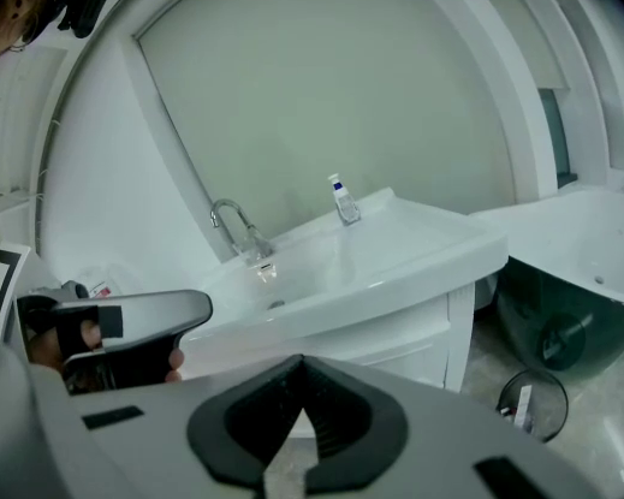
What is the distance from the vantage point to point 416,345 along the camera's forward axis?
0.830 ft

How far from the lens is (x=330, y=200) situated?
2.561ft

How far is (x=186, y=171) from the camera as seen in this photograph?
2.447ft

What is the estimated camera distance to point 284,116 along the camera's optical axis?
2.228 feet

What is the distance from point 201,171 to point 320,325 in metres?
0.922

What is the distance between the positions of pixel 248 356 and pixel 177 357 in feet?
0.779

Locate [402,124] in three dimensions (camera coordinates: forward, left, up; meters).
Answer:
(0.644, -0.369, 0.527)

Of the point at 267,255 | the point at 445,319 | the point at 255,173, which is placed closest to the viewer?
the point at 445,319

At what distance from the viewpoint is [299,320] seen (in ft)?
0.723

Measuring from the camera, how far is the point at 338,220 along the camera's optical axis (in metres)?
0.634

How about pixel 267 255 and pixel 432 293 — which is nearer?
pixel 432 293

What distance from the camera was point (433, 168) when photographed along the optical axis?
2.248 ft

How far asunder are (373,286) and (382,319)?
0.289 feet

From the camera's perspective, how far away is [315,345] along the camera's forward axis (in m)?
0.280

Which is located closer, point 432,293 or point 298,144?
point 432,293

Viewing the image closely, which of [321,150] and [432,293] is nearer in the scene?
[432,293]

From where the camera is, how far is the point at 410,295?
19.1 centimetres

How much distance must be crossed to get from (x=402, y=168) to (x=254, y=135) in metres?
0.644

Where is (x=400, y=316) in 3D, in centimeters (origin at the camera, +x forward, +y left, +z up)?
(24.4, -13.4, -9.9)

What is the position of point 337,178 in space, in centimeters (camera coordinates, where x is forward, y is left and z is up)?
(54.1, -7.7, 21.8)

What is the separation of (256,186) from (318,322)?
0.730m

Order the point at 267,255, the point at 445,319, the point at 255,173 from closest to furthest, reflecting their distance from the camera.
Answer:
the point at 445,319 → the point at 267,255 → the point at 255,173

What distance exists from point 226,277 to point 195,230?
264mm
